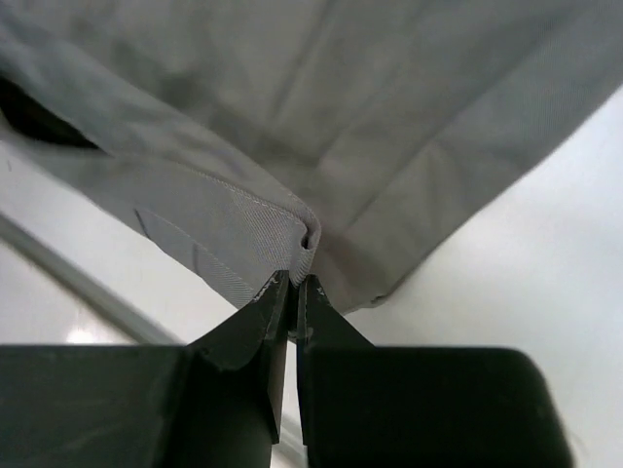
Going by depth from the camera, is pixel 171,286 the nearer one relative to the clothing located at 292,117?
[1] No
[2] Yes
[1]
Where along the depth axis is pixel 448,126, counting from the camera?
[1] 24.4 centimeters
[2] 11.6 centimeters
[1]
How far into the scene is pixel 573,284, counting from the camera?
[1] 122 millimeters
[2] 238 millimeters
[2]
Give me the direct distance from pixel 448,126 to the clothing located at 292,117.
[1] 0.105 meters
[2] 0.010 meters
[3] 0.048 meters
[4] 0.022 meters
[1]
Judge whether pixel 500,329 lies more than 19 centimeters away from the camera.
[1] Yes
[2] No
[1]
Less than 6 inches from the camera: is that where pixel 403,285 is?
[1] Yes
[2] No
[2]
